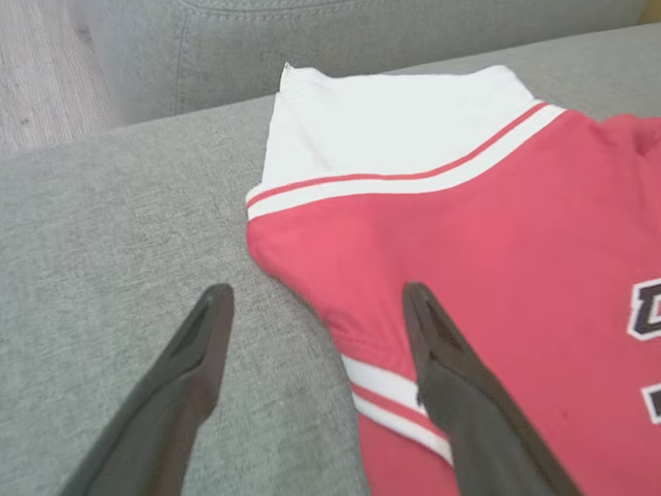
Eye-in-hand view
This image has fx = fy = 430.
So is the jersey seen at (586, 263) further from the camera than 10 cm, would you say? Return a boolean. True
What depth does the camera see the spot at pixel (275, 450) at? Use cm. 14.2 cm.
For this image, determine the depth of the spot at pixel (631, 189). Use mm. 211 mm.
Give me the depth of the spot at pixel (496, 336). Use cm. 17.6 cm.
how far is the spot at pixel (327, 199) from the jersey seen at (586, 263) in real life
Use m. 0.124 m.
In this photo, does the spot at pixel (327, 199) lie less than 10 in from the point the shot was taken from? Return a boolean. True
